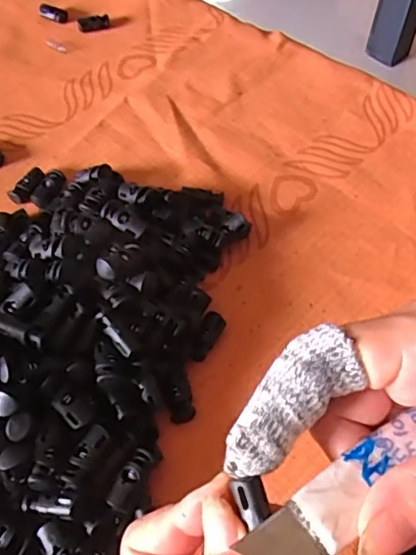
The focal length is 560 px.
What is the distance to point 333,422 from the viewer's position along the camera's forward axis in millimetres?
190

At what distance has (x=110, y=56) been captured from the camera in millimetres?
459

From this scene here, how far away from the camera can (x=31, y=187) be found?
363 millimetres

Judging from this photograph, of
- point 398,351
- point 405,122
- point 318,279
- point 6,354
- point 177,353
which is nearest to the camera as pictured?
point 398,351

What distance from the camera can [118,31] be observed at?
477 mm

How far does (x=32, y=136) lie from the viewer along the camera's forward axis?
15.87 inches

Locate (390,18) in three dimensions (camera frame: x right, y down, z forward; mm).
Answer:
(397, -563, 1230)

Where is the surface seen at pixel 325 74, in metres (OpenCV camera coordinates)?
(0.091, -0.159, 0.441)

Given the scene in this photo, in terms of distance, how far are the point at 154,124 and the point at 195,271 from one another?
0.493ft

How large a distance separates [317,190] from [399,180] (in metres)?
0.058

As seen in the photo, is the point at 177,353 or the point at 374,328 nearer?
the point at 374,328

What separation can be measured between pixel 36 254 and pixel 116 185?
78 millimetres

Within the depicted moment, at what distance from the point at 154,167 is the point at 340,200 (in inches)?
5.02

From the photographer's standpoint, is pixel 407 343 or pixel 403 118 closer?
pixel 407 343

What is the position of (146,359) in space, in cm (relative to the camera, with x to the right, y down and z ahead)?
(-2.9, 3.9, 26.8)

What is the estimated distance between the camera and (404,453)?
183mm

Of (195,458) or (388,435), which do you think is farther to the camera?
(195,458)

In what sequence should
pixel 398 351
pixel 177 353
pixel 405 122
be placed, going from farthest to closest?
pixel 405 122
pixel 177 353
pixel 398 351

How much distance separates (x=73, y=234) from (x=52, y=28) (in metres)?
0.256

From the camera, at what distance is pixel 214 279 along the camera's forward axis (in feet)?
1.088

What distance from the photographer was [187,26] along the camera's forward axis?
18.82 inches

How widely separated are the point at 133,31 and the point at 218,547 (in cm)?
43.0

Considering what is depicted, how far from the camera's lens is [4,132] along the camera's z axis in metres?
0.404
